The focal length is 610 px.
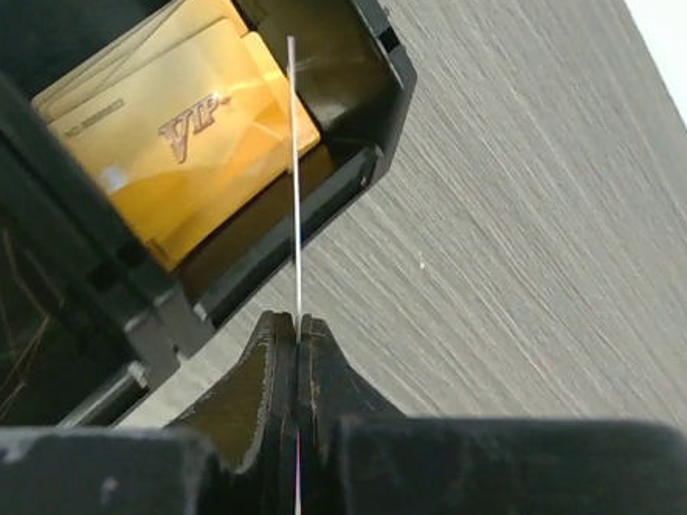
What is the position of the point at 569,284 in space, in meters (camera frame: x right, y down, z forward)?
(0.142, 0.017, 0.392)

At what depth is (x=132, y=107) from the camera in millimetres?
220

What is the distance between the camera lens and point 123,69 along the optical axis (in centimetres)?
21.9

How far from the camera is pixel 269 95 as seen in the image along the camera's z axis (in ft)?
0.81

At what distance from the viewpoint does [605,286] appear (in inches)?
16.24

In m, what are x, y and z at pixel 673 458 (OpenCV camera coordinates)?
(0.018, 0.011, 0.035)

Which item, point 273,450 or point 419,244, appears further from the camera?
point 419,244

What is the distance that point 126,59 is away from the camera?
220 millimetres

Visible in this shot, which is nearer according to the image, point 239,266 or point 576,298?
point 239,266

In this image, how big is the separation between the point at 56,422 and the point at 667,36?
442 mm

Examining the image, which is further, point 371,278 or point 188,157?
point 371,278

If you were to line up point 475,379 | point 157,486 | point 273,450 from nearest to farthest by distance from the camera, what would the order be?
point 157,486 < point 273,450 < point 475,379

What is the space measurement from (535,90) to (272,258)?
21.8 centimetres

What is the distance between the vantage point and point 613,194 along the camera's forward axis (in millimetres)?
408

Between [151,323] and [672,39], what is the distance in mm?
416

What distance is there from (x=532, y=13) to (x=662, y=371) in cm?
27.7

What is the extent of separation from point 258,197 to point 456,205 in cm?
13.1

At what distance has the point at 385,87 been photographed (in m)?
0.22

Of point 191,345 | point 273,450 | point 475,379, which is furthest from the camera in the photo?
point 475,379

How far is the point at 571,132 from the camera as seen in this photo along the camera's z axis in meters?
0.38

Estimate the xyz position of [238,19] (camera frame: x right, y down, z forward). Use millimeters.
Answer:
(-42, -95, 239)

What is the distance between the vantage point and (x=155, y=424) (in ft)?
0.83

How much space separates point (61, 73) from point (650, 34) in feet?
1.23
